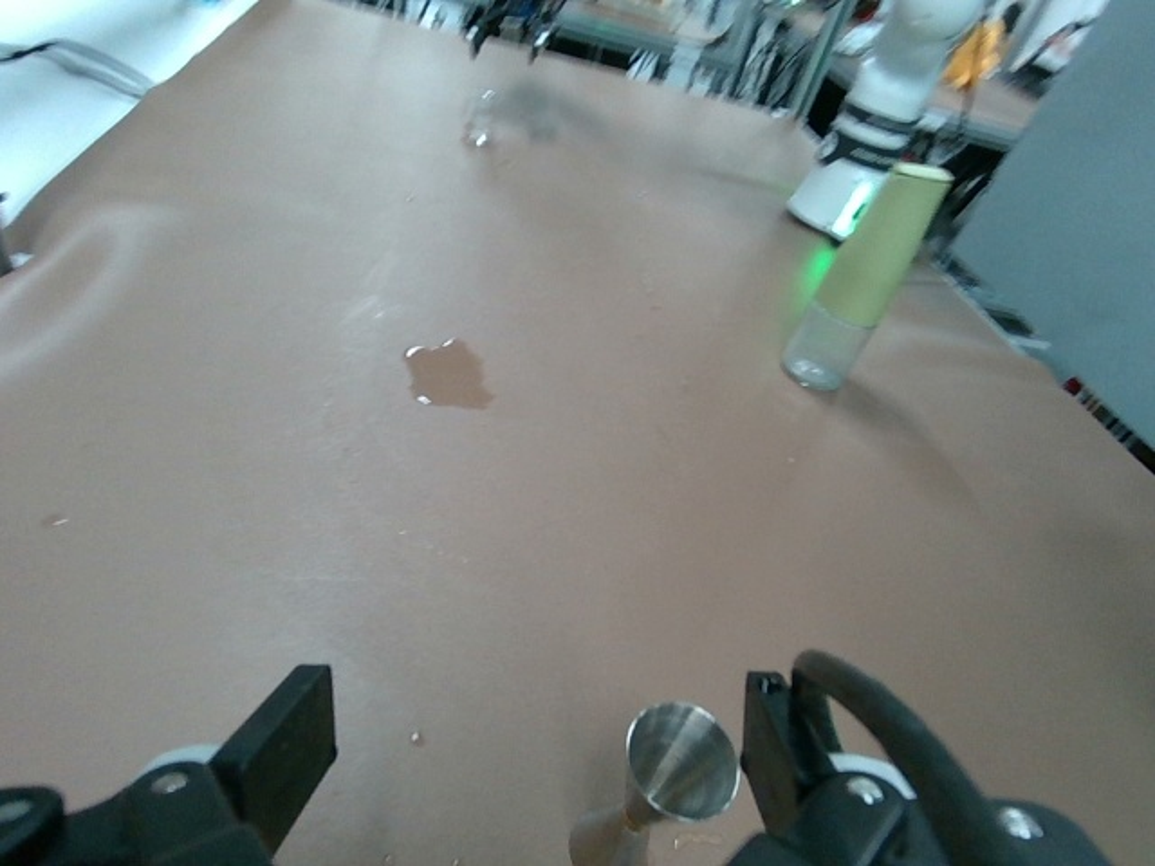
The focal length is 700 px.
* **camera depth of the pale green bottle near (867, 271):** 675mm
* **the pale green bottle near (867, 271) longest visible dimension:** 240mm
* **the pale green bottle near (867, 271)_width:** 69mm
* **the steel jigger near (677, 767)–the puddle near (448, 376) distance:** 409mm
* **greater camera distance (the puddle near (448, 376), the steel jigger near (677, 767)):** The puddle
